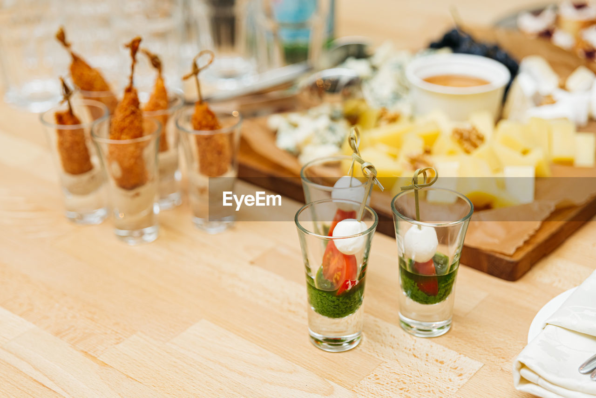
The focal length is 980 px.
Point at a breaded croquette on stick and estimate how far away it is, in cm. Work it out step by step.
Location: (129, 131)
Opposite edges: (127, 188), (132, 39)
Size in pixels = √((132 − 127)² + (188 − 39)²) = 149 px
Physical size ≈ 9.6 cm
Distance = focal length × physical size ÷ size in pixels = 980 × 9.6 ÷ 149 = 63.1 cm
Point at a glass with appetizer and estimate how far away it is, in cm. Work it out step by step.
Location: (429, 252)
Opposite edges: (425, 336), (431, 168)
Size in pixels = √((431 − 425)² + (336 − 168)²) = 168 px
Physical size ≈ 9.3 cm
Distance = focal length × physical size ÷ size in pixels = 980 × 9.3 ÷ 168 = 54.2 cm
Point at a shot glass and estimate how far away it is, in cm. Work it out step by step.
Location: (334, 274)
Opposite edges: (330, 198), (337, 351)
Size in pixels = √((337 − 330)² + (351 − 198)²) = 153 px
Physical size ≈ 8.3 cm
Distance = focal length × physical size ÷ size in pixels = 980 × 8.3 ÷ 153 = 53.2 cm
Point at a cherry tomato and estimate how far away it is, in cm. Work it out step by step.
Location: (338, 265)
Opposite edges: (327, 243), (350, 280)
Size in pixels = √((350 − 327)² + (280 − 243)²) = 44 px
Physical size ≈ 2.3 cm
Distance = focal length × physical size ÷ size in pixels = 980 × 2.3 ÷ 44 = 51.2 cm
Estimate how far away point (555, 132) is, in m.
0.716
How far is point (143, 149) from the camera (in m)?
0.629
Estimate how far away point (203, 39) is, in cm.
89.3
